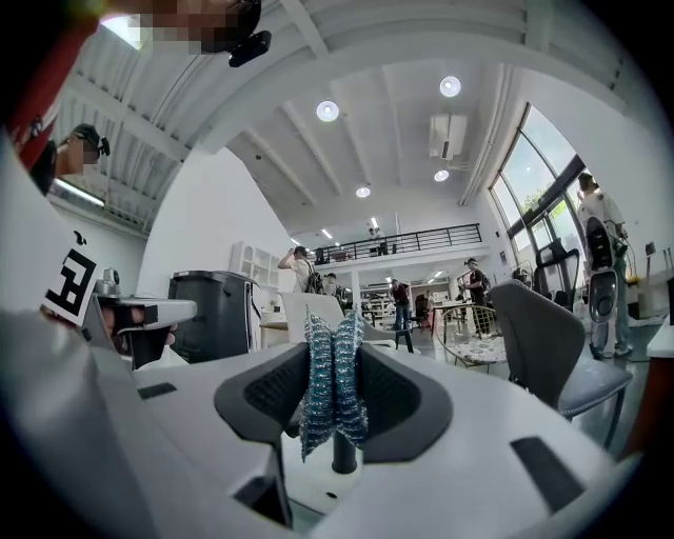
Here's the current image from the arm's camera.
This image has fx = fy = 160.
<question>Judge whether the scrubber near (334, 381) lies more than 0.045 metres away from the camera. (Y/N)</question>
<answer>Y</answer>
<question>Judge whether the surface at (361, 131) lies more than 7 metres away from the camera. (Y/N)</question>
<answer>N</answer>
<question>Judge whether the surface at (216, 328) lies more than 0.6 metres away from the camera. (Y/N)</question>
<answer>Y</answer>
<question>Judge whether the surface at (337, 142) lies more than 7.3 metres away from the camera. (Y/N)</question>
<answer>N</answer>
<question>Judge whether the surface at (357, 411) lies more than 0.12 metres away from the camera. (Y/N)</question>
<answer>N</answer>
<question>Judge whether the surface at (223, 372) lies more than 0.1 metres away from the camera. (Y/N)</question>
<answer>N</answer>
